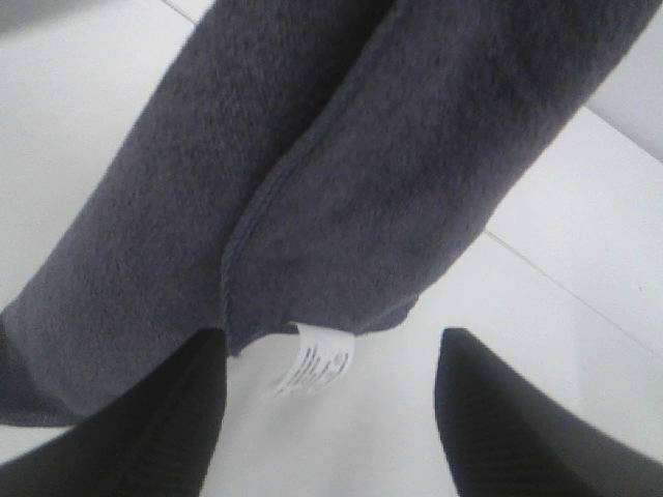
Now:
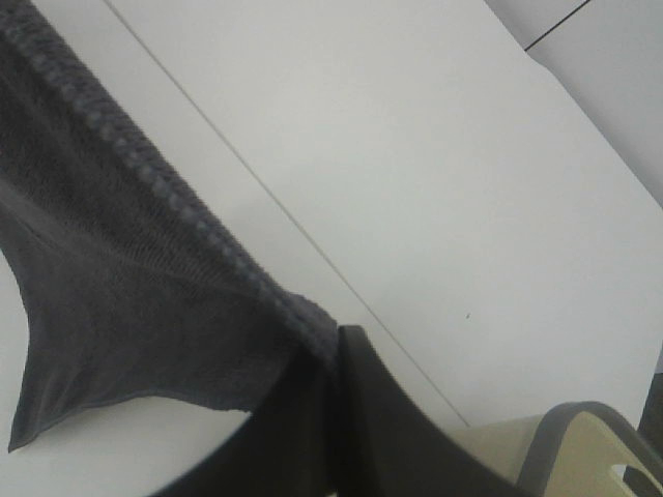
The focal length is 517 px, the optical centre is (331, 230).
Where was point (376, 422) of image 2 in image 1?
on the gripper
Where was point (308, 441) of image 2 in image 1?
on the gripper
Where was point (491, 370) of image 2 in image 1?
out of view
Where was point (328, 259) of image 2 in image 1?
[528, 260]
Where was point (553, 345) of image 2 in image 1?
out of view
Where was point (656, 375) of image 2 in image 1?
out of view
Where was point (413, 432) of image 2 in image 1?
on the gripper
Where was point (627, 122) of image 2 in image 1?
[651, 118]
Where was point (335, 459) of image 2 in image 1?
on the gripper
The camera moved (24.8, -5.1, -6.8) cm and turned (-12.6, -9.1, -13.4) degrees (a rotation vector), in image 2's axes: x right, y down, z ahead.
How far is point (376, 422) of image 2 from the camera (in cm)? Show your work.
Match in image 1: it moves with the camera, so can't triangulate
Depth ≈ 7.8 cm
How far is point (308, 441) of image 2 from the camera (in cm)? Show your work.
Match in image 1: it moves with the camera, so can't triangulate
Depth ≈ 7.3 cm
